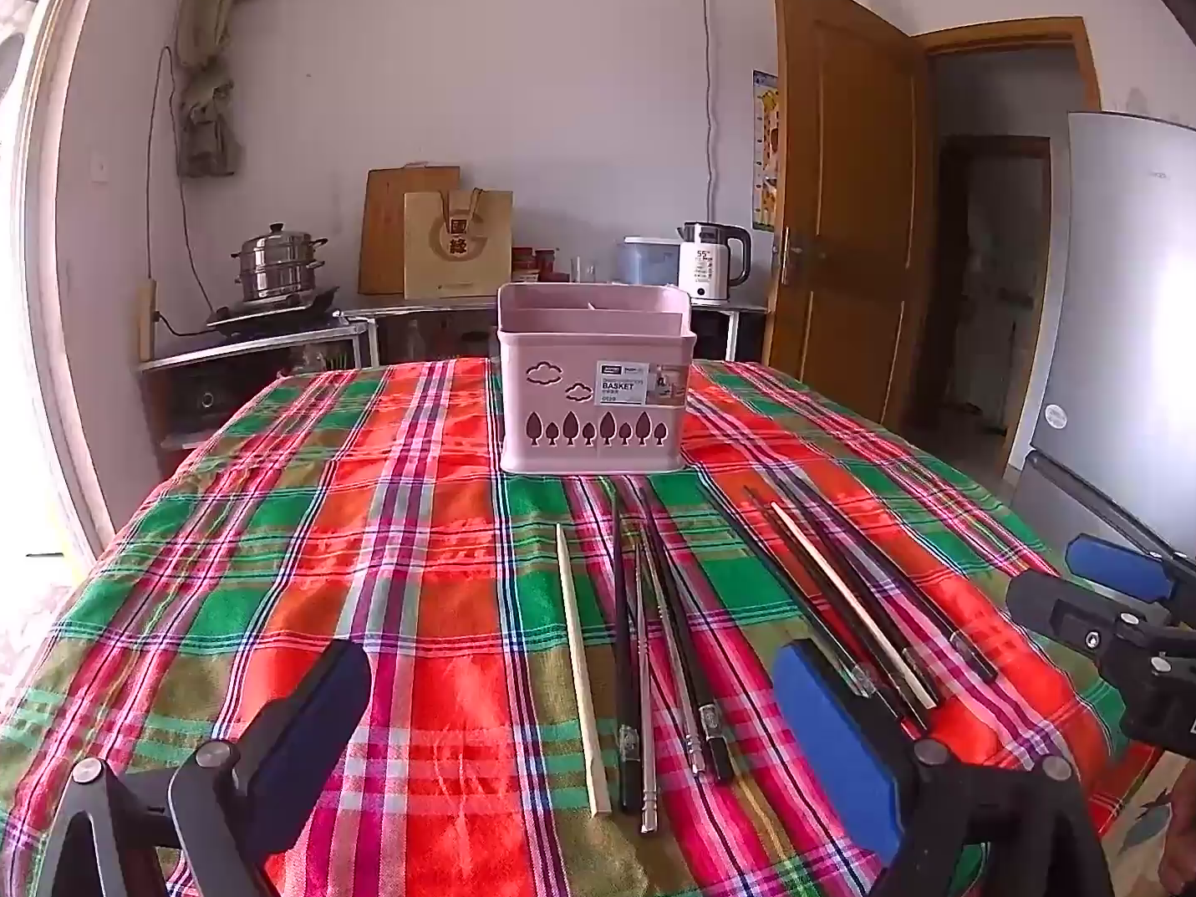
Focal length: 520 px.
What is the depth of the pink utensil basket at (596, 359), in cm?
38.8
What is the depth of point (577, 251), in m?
1.619
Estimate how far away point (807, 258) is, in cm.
133.3
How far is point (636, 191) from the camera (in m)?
1.555
